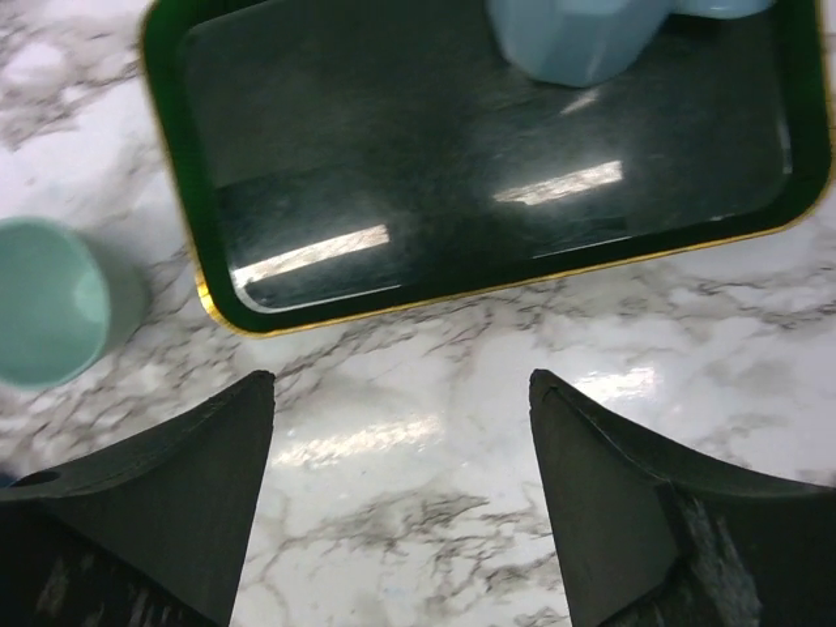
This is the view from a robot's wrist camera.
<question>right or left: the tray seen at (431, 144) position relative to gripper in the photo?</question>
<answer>Right.</answer>
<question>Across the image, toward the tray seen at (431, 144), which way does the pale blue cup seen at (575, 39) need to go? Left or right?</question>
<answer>Left.</answer>
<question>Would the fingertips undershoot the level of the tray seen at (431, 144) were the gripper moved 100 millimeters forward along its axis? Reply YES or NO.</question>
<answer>YES.</answer>
